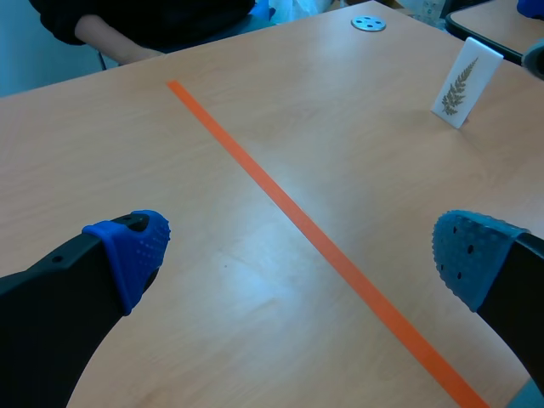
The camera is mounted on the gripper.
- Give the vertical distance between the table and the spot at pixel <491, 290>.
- 22.5 cm
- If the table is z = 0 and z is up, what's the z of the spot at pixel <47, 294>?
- 23.9 cm
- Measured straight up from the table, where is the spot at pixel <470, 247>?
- 22.8 cm
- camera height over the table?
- 30.5 cm
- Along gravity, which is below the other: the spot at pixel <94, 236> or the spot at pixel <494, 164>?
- the spot at pixel <494, 164>
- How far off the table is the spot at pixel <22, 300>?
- 24.3 cm
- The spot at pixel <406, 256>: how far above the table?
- 0.0 cm
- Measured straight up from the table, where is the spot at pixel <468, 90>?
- 5.8 cm
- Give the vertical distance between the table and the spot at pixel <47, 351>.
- 23.1 cm
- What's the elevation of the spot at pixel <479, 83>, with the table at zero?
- 7.3 cm
